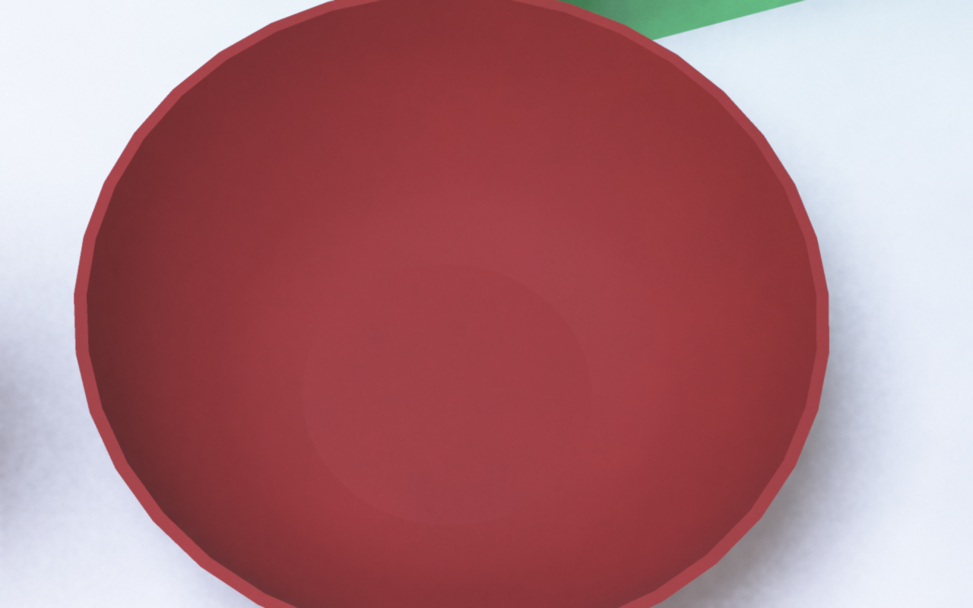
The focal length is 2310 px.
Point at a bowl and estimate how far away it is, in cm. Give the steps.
Pixel: (451, 311)
Edge pixels: (74, 304), (828, 304)
Span in the image = 828 - 74 = 754 px
Real span ~ 17.7 cm
Depth = focal length * real span / span in the image = 2310 * 17.7 / 754 = 54.2 cm
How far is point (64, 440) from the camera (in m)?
0.582
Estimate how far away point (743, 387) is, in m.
0.565
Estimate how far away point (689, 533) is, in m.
0.542
